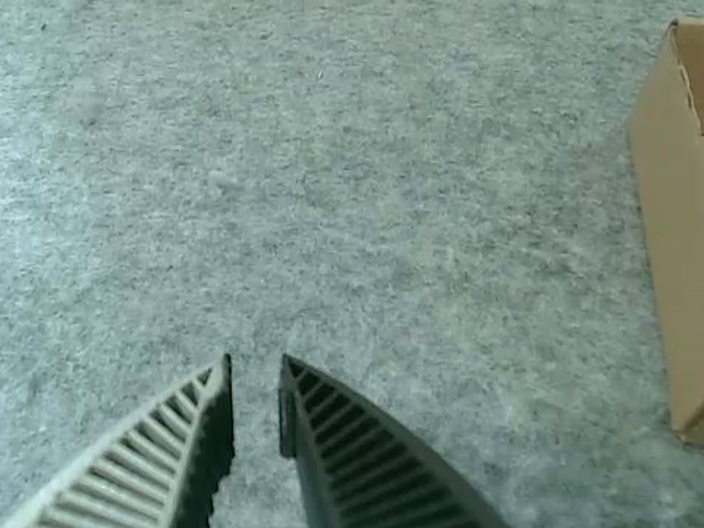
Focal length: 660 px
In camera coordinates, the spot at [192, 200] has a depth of 24.0 centimeters.
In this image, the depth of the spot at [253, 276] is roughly 22.4 centimeters.
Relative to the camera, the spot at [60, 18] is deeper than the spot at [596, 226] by 6.6 centimeters.
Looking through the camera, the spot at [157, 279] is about 22.0 centimeters away.
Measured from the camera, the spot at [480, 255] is 23.1 centimeters away.
